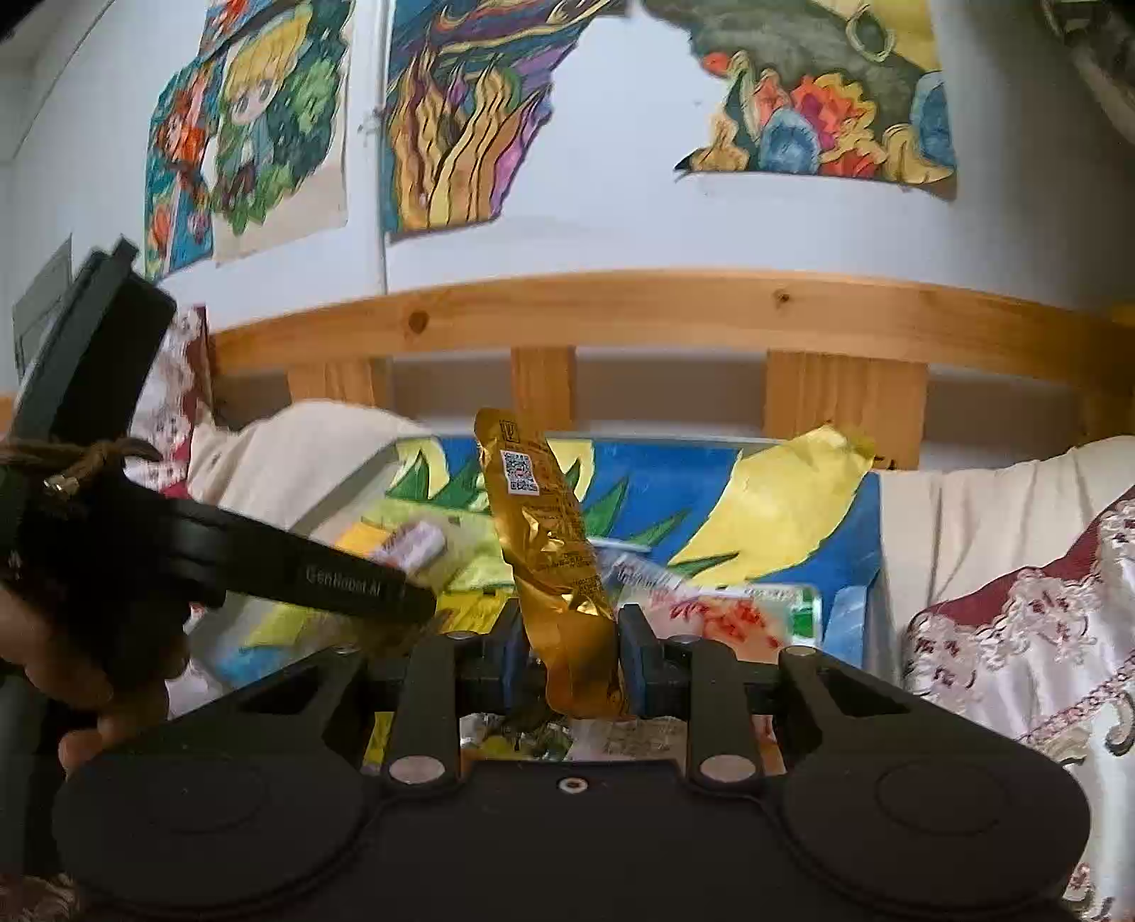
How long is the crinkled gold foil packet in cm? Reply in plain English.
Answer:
A ruler laid along the crinkled gold foil packet would read about 9.0 cm.
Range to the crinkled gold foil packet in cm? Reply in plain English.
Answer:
The camera depth at the crinkled gold foil packet is 13.6 cm.
